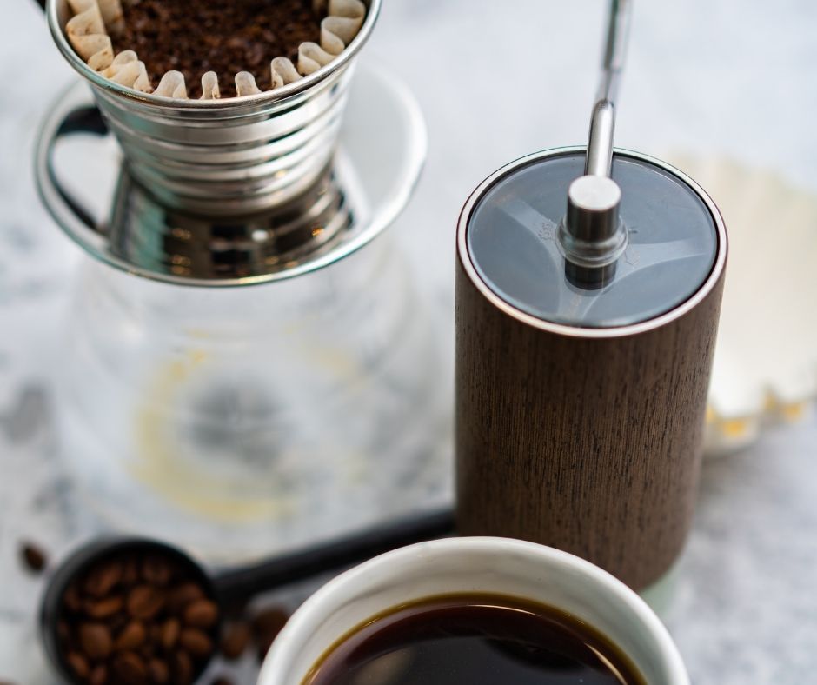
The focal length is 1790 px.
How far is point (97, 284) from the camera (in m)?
0.490
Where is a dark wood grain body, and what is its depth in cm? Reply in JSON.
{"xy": [581, 434], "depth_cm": 35.4}
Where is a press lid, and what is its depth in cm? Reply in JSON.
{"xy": [542, 259], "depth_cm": 34.2}
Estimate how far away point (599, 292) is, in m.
0.338
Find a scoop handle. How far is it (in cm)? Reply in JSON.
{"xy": [329, 557], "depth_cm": 45.2}
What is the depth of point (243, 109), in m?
0.368
